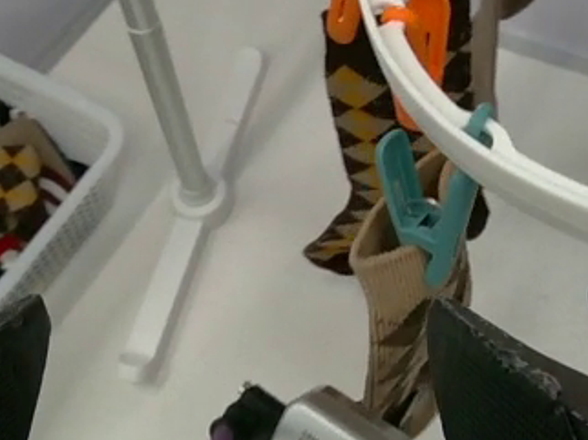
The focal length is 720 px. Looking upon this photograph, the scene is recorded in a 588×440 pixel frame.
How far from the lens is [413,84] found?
208 mm

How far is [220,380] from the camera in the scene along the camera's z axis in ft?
2.00

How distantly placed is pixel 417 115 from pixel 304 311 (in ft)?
1.45

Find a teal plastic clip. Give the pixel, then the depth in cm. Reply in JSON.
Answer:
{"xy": [420, 201], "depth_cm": 24.6}

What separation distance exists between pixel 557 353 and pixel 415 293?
387 millimetres

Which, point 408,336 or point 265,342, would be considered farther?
point 265,342

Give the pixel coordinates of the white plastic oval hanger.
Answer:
(550, 194)

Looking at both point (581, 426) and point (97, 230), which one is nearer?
point (581, 426)

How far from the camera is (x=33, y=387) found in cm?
13.5

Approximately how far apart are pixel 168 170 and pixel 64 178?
10.7 centimetres

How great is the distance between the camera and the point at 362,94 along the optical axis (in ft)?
1.17

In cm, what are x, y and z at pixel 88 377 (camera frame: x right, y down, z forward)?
(-18.1, 13.8, 62.2)

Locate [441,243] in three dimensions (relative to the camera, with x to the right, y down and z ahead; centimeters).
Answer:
(4.8, 0.8, 23.7)

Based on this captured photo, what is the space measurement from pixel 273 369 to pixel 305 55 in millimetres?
354

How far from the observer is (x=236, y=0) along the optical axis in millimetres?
838

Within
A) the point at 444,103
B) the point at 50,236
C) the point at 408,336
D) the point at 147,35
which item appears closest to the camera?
the point at 444,103

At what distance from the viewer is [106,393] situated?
61.3 cm

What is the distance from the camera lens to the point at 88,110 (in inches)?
25.16

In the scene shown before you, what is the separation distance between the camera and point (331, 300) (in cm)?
63.6
